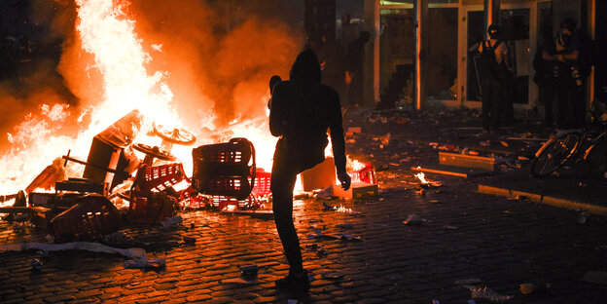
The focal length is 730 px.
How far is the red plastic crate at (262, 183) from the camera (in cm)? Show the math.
Opposite edges: (262, 167), (257, 196)
Actual span ≈ 38.8 cm
Span in pixels = sqrt((262 - 257)^2 + (196 - 167)^2) = 29 px
Depth = focal length * actual span / span in pixels = 730 * 38.8 / 29 = 976.7 cm
